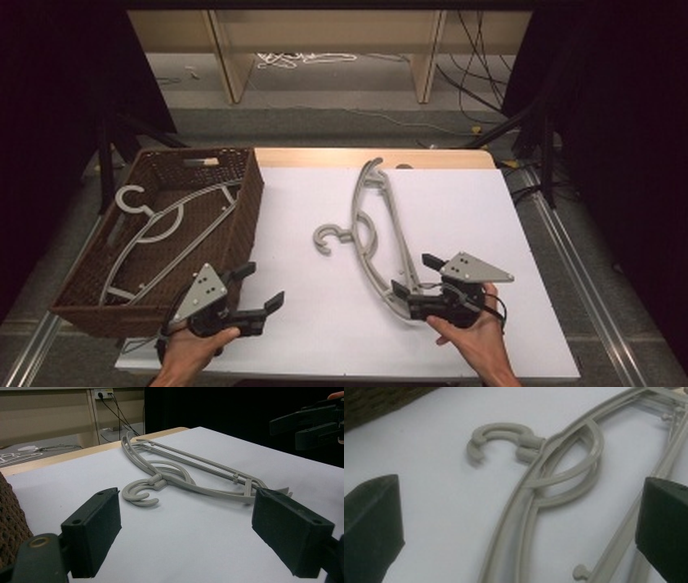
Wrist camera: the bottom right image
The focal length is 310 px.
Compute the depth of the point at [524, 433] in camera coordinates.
Close to 32.9 cm.
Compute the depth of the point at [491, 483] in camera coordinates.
Close to 28.9 cm.
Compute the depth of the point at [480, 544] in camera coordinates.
Close to 23.9 cm.
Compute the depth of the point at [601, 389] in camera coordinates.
Close to 41.6 cm.
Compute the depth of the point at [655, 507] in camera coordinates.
Close to 9.6 cm.
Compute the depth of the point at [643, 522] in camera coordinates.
Close to 10.2 cm.
